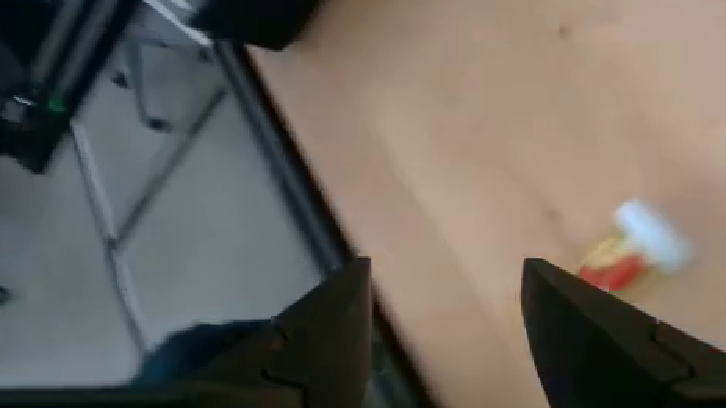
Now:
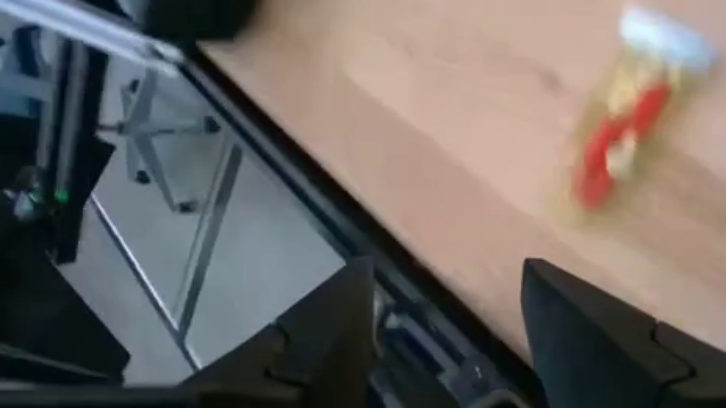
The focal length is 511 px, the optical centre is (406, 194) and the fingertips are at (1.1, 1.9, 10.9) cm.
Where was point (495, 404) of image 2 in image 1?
out of view
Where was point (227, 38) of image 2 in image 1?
[275, 49]
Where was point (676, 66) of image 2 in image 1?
[651, 254]
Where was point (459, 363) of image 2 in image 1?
out of view
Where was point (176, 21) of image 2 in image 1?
[230, 23]
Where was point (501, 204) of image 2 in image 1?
[472, 288]
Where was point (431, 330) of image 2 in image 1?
[378, 373]
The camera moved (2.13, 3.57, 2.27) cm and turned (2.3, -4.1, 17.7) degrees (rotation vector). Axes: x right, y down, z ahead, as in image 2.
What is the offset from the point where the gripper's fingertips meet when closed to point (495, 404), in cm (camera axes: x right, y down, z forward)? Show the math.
Match in image 1: out of view, so can't triangulate
Estimated depth ~ 17.5 cm
Right of the camera = (x - centre x) * depth / focal length = (495 - 406) * 17.5 / 511 = 3.0 cm
Down from the camera = (y - centre y) * depth / focal length = (404 - 194) * 17.5 / 511 = 7.2 cm
Offset = (right, down, depth) - fingertips = (3.0, 7.2, 17.5) - (1.1, 1.9, 10.9) = (1.9, 5.3, 6.6) cm
Between the fingers? no
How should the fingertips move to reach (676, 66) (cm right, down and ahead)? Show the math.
Match in image 1: (651, 254)
Lens distortion: small
With the camera's turn undone = (651, 254) rotated by (-2.3, 4.1, -17.7) degrees = (708, 191)
Disparity in y = 191 - 66 = 125 px
Pixels from centre = 191 - 194 = -3 px
Depth = (focal length * move down - pixels from centre * move ahead) / disparity = (511 * 3.57 - (-3) * 2.27) / 125 = (1824.27 - (-6.81)) / 125 = 1831.08 / 125 = 14.6 cm
Right of the camera = (x - centre x) * depth / focal length = (676 - 406) * 14.6 / 511 = 7.7 cm
Down from the camera = (y - centre y) * depth / focal length = (66 - 194) * 14.6 / 511 = -3.7 cm
Offset = (right, down, depth) - fingertips = (7.7, -3.7, 14.6) - (1.1, 1.9, 10.9) = (6.6, -5.6, 3.7) cm
Between the fingers? no
